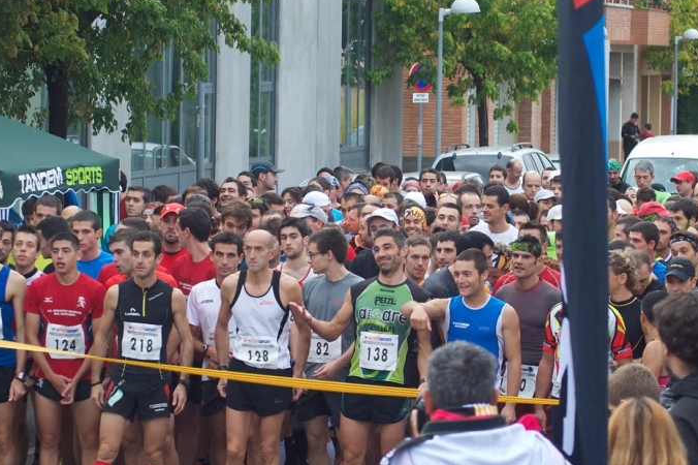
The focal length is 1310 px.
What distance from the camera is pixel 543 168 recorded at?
80.8 feet

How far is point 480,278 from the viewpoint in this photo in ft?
25.6

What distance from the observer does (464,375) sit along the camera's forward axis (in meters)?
3.86

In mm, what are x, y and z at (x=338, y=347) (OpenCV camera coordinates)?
(-72, 765, 8710)

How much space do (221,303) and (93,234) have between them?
147 centimetres

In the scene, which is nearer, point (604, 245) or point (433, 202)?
point (604, 245)

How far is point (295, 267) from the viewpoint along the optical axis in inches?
369

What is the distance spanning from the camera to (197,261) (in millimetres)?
9624

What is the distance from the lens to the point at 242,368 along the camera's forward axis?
27.4 feet

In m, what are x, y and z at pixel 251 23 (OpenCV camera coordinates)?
(-2.08, -4.45, 27.95)

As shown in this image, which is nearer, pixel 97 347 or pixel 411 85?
pixel 97 347

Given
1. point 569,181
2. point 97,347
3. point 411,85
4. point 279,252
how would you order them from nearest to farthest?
point 569,181, point 97,347, point 279,252, point 411,85

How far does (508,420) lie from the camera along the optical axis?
24.6ft

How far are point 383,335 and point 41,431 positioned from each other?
242 centimetres

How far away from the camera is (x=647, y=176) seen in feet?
56.9

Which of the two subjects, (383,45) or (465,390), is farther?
(383,45)

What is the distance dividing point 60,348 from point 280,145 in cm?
2170

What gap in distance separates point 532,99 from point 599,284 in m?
31.0

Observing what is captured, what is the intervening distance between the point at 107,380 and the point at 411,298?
6.73 ft

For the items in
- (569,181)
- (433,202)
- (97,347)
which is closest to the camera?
(569,181)

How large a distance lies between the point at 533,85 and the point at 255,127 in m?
7.81

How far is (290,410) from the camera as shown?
896cm

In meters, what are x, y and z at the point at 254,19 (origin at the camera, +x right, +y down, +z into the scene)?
(-2.03, -4.59, 28.25)
